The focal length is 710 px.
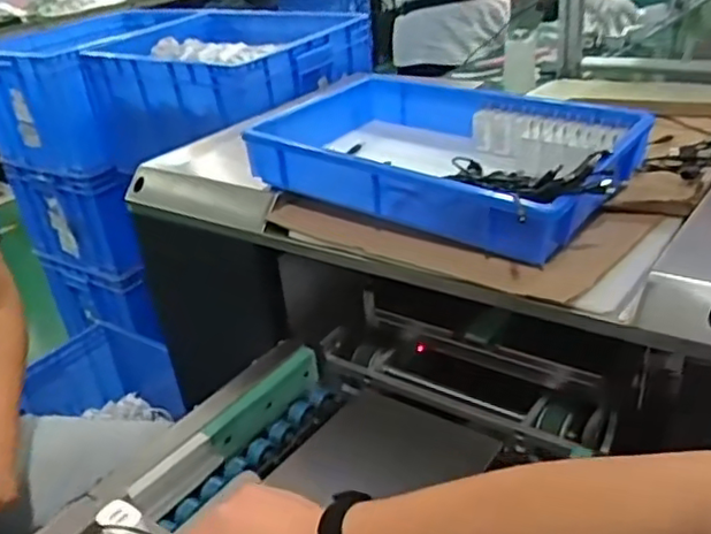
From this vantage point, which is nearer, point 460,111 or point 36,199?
point 460,111

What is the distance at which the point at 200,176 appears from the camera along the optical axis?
1032 millimetres

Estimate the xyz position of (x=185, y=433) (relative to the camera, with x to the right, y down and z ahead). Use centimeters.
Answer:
(-20.3, 19.9, 82.9)

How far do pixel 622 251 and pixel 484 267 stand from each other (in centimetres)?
14.5

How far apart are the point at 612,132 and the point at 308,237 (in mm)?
374

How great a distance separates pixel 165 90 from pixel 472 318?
90.8 centimetres

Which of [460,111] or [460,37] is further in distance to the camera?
[460,37]

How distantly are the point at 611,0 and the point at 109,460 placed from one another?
58.20 inches

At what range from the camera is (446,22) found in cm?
182.1

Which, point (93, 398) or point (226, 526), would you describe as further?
point (93, 398)

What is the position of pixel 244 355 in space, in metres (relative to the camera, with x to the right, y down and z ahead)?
(-0.183, 0.145, 1.149)

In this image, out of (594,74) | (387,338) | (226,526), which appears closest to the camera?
(226,526)

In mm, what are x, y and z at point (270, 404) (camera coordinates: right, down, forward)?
(-107, 174, 880)

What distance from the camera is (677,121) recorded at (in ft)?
3.43

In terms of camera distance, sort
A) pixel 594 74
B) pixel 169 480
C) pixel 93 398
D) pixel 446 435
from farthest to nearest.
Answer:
1. pixel 93 398
2. pixel 594 74
3. pixel 446 435
4. pixel 169 480

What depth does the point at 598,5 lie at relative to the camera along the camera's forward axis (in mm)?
1677

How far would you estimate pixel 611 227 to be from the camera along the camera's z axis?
0.81 metres

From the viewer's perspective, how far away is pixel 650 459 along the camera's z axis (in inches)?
16.52

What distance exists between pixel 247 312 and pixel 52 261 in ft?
3.51

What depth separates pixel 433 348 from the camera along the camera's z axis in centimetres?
95.3

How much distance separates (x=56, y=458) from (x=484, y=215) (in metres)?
0.69

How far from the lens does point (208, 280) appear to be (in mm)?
1099

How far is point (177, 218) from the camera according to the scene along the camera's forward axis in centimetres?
101.4
